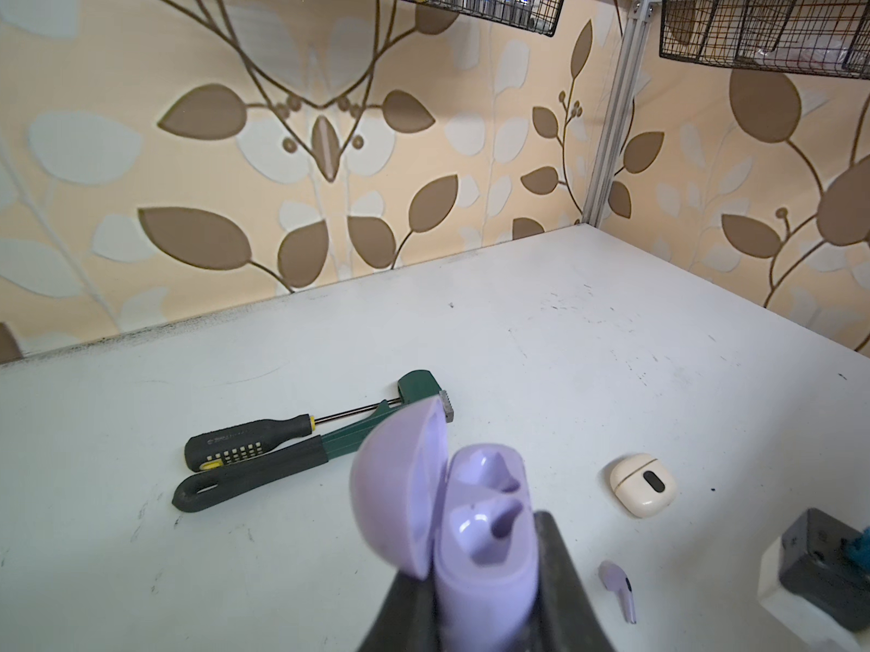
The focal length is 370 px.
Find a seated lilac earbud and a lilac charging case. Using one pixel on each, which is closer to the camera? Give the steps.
Seated lilac earbud: at (613, 576), depth ≈ 26.4 cm
Lilac charging case: at (450, 535), depth ≈ 7.1 cm
Depths: 7.1 < 26.4
Answer: lilac charging case
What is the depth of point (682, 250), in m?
0.751
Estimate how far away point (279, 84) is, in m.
0.424
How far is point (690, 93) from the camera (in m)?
0.666
